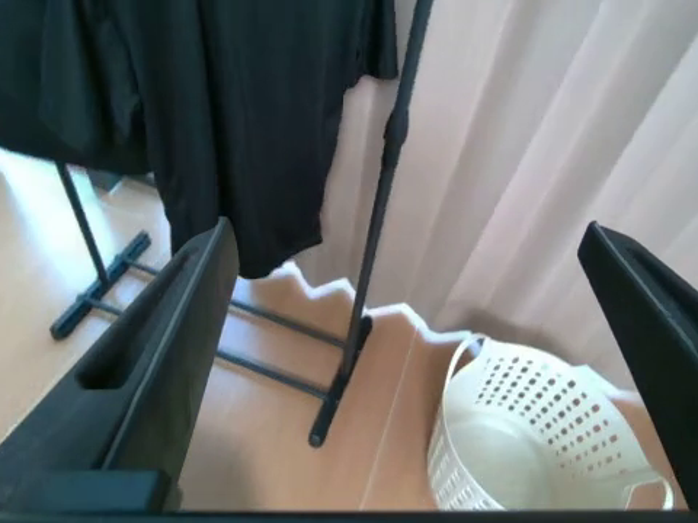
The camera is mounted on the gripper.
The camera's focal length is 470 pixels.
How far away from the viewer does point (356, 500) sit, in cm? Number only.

109.3

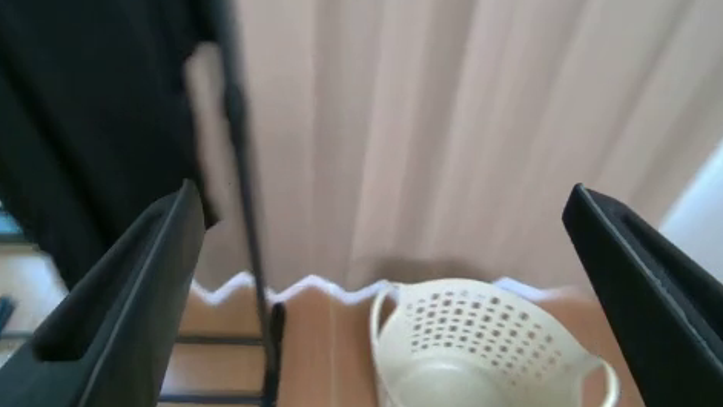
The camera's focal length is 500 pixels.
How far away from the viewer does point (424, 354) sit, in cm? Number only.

126.2

